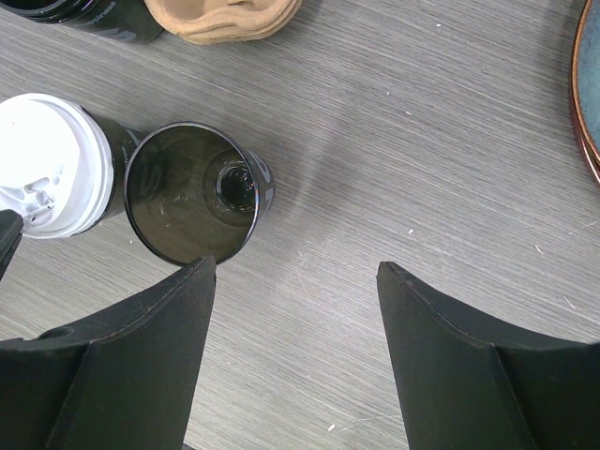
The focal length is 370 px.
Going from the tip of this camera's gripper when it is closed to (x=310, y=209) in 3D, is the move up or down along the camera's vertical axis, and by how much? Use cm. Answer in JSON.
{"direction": "up", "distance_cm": 3.0}

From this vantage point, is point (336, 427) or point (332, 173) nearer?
point (332, 173)

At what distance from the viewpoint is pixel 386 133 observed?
28.3cm

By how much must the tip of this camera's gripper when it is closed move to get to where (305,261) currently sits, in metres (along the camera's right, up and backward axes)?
(0.006, -0.013, -0.162)

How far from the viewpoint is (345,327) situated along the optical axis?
315 millimetres

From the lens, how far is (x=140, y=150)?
0.729 ft

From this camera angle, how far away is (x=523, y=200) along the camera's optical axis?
27.3 centimetres

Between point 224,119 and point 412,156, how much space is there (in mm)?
155

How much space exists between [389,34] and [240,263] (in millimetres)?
219

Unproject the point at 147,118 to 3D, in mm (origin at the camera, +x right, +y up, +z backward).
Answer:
(-133, 92, -316)

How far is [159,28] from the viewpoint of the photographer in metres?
0.29

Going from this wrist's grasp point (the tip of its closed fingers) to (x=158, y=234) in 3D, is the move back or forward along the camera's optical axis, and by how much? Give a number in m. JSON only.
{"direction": "forward", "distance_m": 0.092}

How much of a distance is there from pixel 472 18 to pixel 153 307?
0.29 metres

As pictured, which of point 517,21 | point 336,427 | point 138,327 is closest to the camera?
point 138,327

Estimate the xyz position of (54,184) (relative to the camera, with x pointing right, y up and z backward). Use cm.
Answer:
(-15.0, 2.5, -22.2)

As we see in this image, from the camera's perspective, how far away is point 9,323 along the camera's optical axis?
1.254 feet

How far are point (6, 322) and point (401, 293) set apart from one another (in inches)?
17.41

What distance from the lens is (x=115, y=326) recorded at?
79 millimetres

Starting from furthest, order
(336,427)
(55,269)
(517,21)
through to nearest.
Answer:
(55,269), (336,427), (517,21)

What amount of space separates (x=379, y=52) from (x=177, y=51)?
6.46 inches

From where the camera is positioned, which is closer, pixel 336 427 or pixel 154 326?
pixel 154 326

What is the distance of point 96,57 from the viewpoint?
0.32m

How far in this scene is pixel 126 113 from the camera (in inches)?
12.57

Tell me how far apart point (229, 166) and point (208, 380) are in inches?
8.01

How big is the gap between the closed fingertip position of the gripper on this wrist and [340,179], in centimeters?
15.9

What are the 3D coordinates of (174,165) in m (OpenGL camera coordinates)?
(-0.091, 0.043, -0.264)
